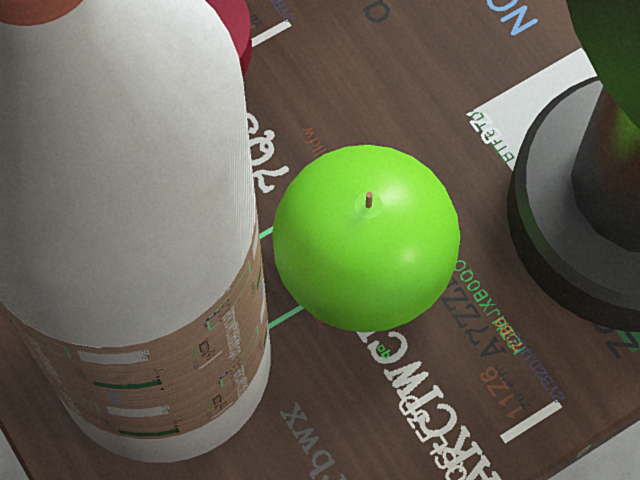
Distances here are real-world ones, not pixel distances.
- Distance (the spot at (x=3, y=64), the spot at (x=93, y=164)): 3 cm
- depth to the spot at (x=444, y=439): 58 cm
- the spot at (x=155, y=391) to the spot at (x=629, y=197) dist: 19 cm
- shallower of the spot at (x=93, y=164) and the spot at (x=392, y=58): the spot at (x=93, y=164)
